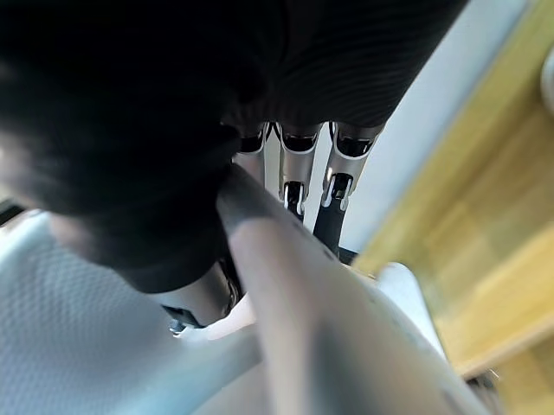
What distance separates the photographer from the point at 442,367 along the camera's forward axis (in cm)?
7.8

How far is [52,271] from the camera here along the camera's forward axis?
0.06 m

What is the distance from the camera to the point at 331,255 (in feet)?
0.25

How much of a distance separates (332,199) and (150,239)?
0.11m

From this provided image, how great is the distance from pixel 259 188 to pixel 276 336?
39 mm

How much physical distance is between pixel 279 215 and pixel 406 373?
0.05 m

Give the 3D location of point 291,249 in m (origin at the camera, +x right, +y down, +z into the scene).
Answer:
(0.006, 0.008, 0.066)

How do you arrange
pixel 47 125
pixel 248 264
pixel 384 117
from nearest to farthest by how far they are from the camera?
pixel 47 125 < pixel 248 264 < pixel 384 117

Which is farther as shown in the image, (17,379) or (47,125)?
(17,379)

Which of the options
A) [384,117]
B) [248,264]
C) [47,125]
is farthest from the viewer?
[384,117]

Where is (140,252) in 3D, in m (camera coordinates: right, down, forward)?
(-0.030, 0.008, 0.062)

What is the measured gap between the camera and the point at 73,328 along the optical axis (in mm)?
83

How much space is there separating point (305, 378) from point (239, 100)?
5.8 cm

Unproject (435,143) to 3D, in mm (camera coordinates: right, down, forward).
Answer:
(270, -118, 425)

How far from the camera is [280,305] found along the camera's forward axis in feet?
0.19

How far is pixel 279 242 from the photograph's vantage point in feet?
0.21

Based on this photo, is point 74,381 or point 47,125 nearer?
point 47,125

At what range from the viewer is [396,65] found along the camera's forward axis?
6.0 cm

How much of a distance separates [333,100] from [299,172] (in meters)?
0.07

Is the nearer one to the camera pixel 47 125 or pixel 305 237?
pixel 47 125

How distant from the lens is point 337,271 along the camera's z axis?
0.228 ft

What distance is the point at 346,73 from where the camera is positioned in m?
0.06

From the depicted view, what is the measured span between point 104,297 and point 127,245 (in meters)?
0.02
